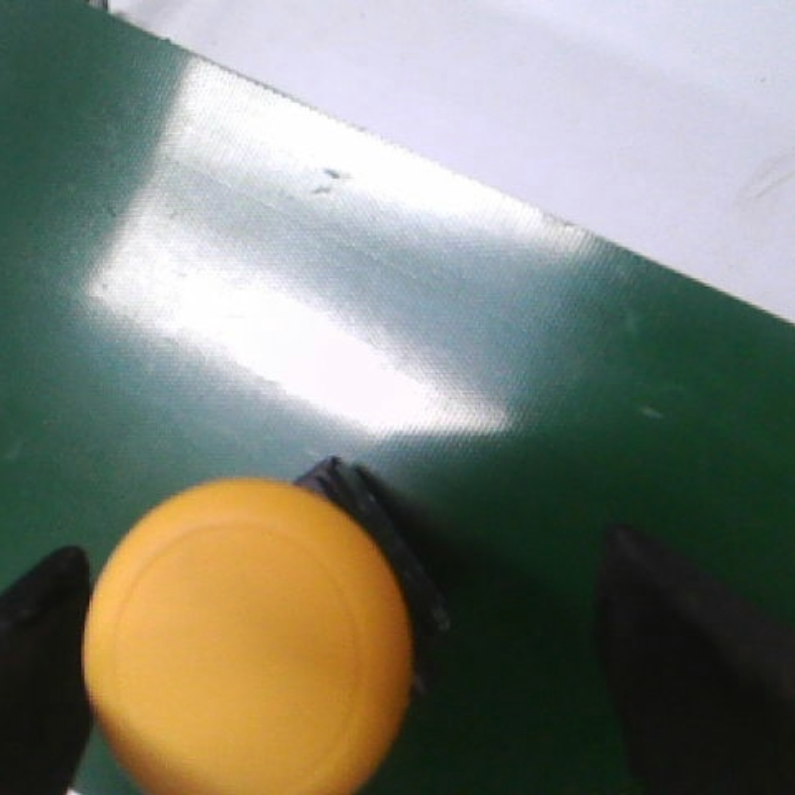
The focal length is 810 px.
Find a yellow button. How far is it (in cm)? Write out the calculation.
Location: (247, 638)
Edges: (85, 637), (409, 637)
Size in pixels = 409 - 85 = 324 px
Actual size ~ 3.6 cm
Distance from the camera = focal length * actual size / size in pixels = 810 * 3.6 / 324 = 9.0 cm
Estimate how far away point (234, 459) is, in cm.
17.1
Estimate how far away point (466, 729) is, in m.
0.158
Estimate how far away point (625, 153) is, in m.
0.238
